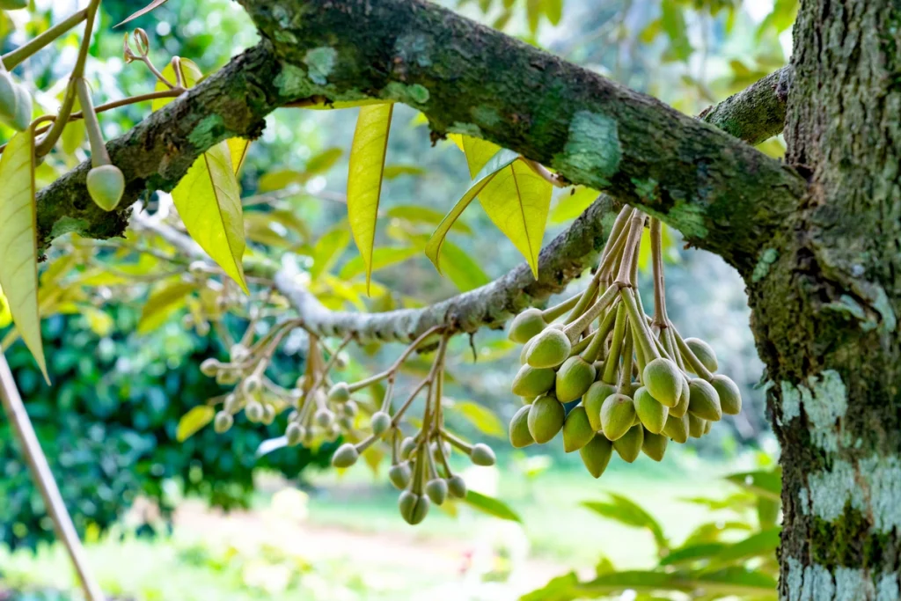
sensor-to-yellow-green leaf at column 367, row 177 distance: 672 millimetres
